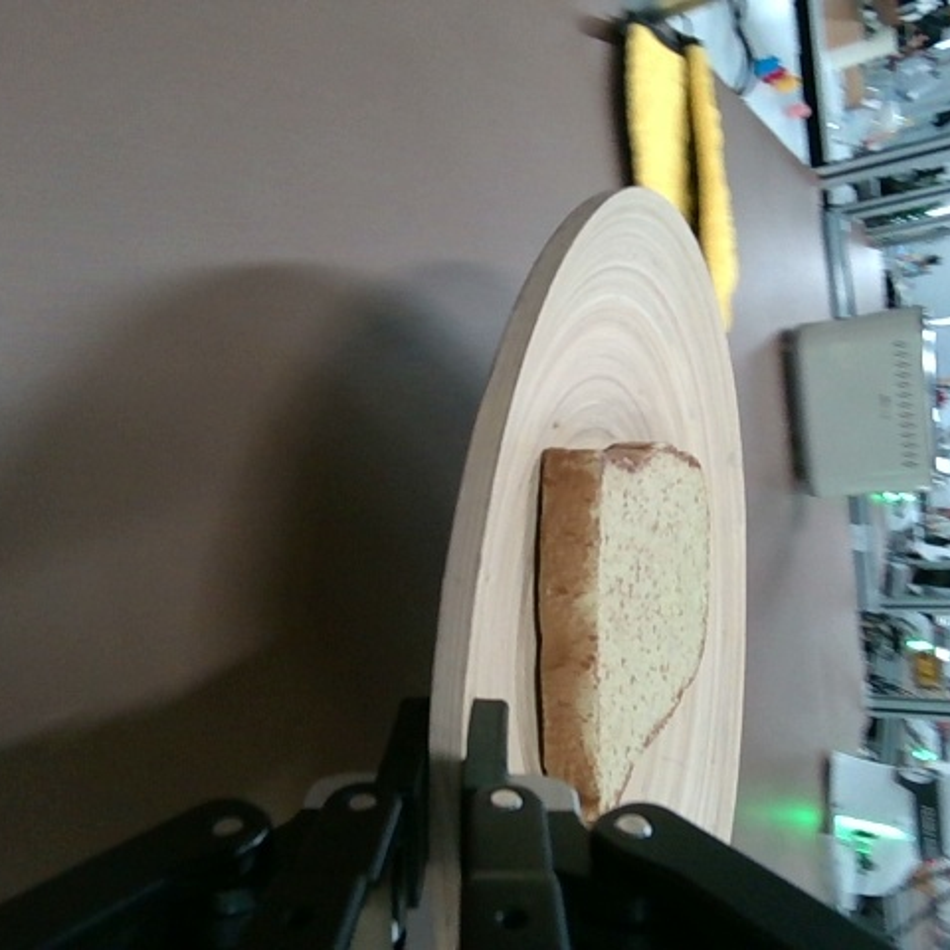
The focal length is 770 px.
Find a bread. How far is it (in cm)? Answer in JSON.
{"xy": [622, 529], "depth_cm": 24.3}
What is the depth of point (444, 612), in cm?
14.6
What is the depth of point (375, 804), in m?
0.117
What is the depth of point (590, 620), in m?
0.225
